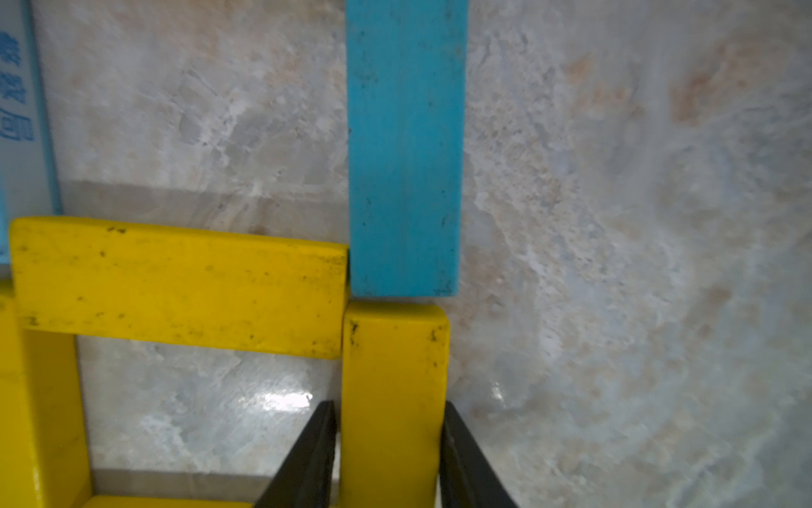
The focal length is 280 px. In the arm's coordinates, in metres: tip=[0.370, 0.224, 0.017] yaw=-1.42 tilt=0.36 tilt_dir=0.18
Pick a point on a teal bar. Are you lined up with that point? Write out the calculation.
Teal bar: at (406, 145)
Spot straight below the gripper: (390, 417)
Gap right in the image ≈ 0.003 m
Gap up in the image ≈ 0.078 m
Image right, in the arm's axes = (cos(yaw), sin(yaw)) = (cos(-1.42), sin(-1.42)) = (0.150, -0.989)
Image up, in the arm's axes = (-sin(yaw), cos(yaw)) = (0.989, 0.150)
Move = gap right × image right + gap up × image up = 0.003 × (0.150, -0.989) + 0.078 × (0.989, 0.150) = (0.078, 0.009) m
Target = tip + move = (0.370, 0.224) + (0.078, 0.009) = (0.448, 0.233) m
Distance to move = √(0.078² + 0.009²) = 0.079 m
Lined up (within 0.02 m)? 0.079 ≥ 0.02, so no
